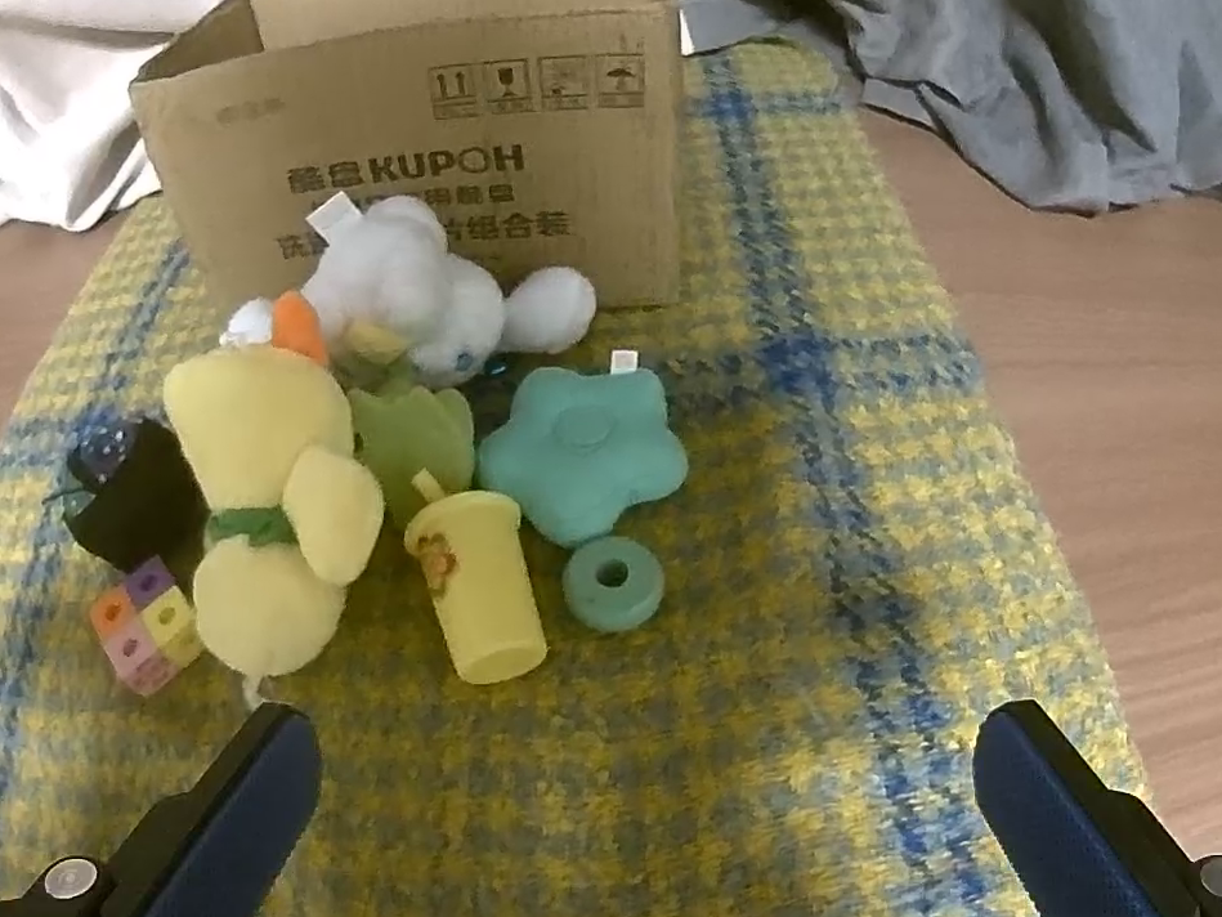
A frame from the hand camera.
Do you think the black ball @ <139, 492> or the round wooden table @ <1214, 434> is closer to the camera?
Going with the black ball.

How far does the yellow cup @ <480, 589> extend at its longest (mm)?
I make the yellow cup @ <480, 589> about 64 mm.

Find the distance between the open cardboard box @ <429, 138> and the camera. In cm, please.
Roughly 29.0 cm.

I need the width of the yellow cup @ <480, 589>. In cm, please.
I'd estimate 3.4 cm.

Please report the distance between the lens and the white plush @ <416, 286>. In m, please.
That's 0.274 m.

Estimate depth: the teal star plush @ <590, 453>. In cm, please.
Roughly 29.2 cm from the viewpoint.

